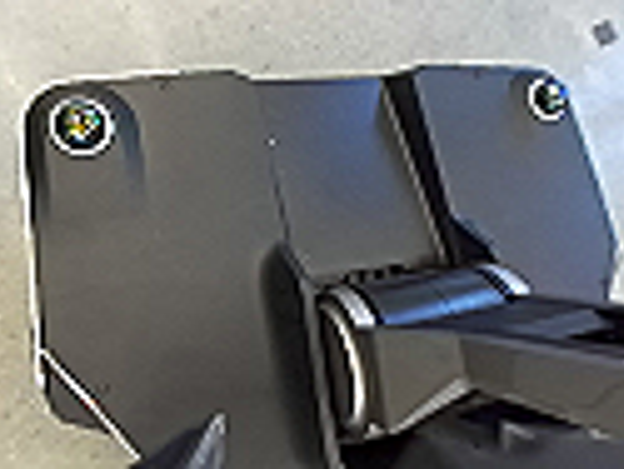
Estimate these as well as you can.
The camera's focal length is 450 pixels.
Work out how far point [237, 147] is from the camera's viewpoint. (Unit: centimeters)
Maybe 44.9 cm.
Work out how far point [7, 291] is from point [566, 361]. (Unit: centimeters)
They're about 68.6 cm apart.
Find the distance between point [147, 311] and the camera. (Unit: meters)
The camera is 0.393 m from point [147, 311].
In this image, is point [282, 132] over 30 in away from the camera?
No.
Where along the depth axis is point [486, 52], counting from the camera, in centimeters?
Roughly 100.7 cm.
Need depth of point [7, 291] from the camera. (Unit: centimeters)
62.4 cm, roughly.
